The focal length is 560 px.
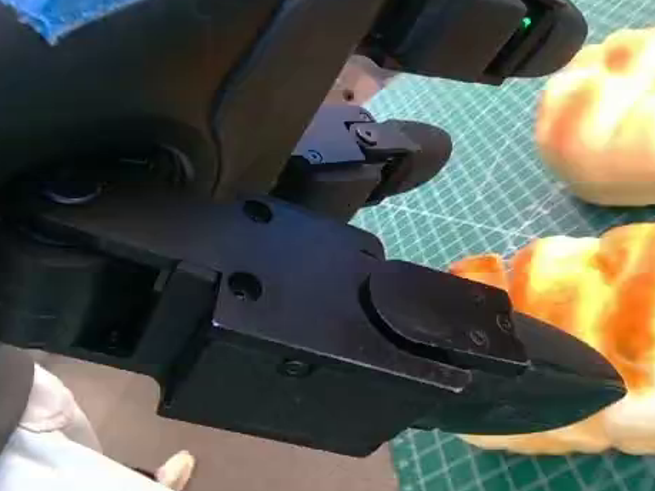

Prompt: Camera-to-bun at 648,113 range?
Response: 18.5 centimetres

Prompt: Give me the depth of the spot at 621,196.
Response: 20.1 centimetres

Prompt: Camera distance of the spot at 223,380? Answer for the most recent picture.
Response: 6.8 centimetres

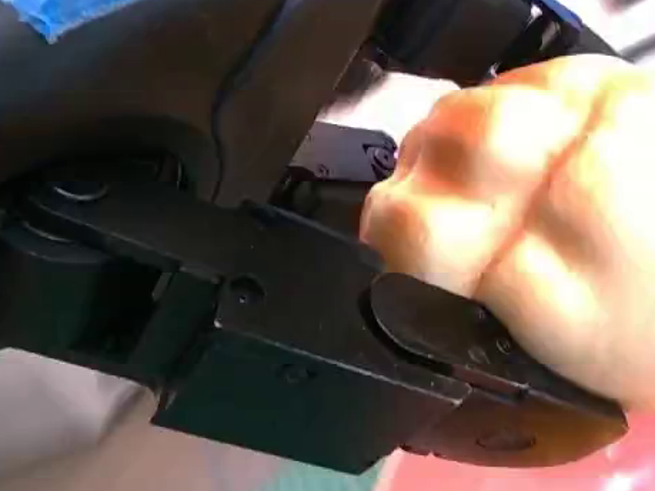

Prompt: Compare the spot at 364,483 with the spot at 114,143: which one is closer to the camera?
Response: The spot at 114,143

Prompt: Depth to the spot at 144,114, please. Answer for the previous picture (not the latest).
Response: 6.3 centimetres

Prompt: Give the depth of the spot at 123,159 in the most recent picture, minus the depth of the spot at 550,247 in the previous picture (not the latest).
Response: -9.2 centimetres

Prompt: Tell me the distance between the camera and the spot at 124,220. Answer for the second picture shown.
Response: 6.2 centimetres

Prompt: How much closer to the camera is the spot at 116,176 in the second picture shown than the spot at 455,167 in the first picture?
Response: 24.6 centimetres

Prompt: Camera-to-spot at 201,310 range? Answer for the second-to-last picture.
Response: 6.6 centimetres

